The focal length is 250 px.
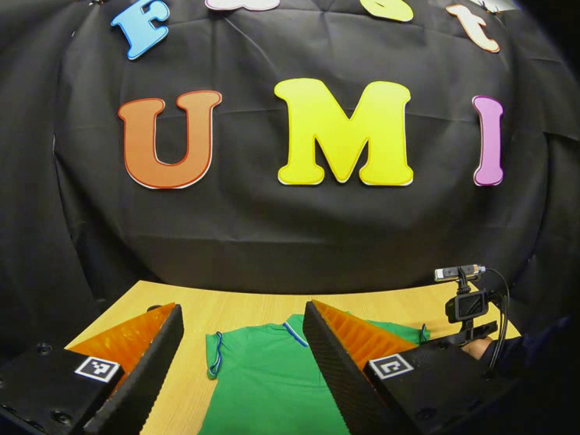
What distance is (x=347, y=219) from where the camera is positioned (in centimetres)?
60.0

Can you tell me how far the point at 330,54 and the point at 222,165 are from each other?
44.6cm

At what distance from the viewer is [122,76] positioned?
1.704 ft

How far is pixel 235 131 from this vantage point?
571 mm

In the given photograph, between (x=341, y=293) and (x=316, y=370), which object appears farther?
(x=341, y=293)

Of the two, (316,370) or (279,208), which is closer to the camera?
(316,370)

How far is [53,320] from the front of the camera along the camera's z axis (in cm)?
46.6

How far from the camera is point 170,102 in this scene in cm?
55.1

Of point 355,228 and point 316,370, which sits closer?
point 316,370

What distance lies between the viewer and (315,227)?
2.009ft

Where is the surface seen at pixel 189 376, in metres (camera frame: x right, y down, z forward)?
(-0.170, 0.348, 0.353)

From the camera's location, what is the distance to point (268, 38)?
51.1cm

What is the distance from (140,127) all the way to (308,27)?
22.76 inches

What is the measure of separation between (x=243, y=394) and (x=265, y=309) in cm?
28.5

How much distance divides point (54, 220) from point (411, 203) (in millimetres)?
1028

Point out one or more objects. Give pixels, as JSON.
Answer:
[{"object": "shirt", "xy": [265, 397]}]

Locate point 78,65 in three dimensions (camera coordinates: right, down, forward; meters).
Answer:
(-0.645, -0.555, 0.425)

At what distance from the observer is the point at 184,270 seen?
65.8cm
